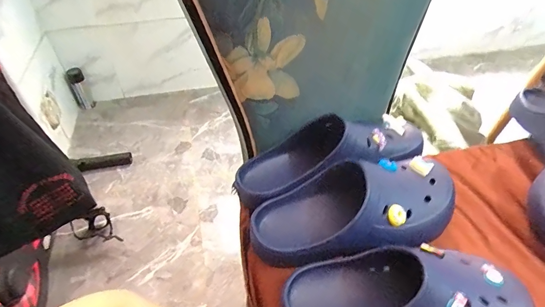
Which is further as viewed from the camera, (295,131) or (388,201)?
(295,131)

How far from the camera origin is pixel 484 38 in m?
2.02

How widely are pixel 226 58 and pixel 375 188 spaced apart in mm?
253

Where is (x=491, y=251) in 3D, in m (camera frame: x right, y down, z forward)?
(0.295, 0.133, 0.460)

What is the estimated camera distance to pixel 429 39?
1975mm

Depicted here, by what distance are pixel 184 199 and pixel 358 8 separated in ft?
3.15

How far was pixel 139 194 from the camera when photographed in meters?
1.32

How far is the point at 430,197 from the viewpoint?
1.506 ft

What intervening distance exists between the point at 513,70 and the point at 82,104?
2428 mm

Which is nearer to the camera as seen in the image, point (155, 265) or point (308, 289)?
point (308, 289)

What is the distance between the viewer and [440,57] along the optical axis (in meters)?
2.04

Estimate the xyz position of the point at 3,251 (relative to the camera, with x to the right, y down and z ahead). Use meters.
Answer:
(-0.467, 0.170, 0.593)

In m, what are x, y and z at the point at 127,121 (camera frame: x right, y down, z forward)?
(-0.740, -0.165, 1.742)

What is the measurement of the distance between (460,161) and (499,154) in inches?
3.06

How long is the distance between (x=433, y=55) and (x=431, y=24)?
0.18 meters

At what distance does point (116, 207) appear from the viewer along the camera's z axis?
1.27 m

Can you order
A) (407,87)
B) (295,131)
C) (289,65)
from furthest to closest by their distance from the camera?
1. (407,87)
2. (295,131)
3. (289,65)

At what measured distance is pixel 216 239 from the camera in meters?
1.20

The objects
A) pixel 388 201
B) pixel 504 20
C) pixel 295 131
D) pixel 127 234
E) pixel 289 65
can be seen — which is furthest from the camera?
pixel 504 20

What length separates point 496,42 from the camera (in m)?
2.16

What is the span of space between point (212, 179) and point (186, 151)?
233mm

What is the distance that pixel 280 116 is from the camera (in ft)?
1.72

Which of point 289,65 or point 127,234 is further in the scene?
point 127,234
